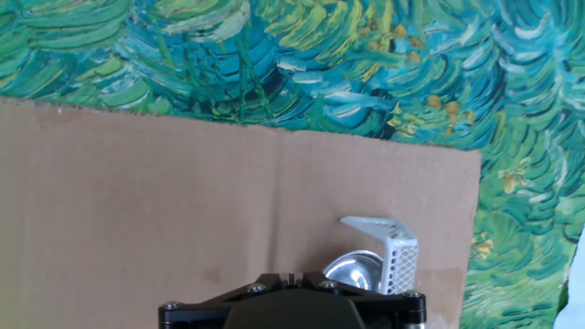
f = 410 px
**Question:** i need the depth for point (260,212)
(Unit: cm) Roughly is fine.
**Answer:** approximately 30 cm

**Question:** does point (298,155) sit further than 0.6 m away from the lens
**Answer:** no

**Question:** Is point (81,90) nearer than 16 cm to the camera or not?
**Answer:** no

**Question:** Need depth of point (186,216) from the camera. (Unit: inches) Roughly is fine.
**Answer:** approximately 11 in

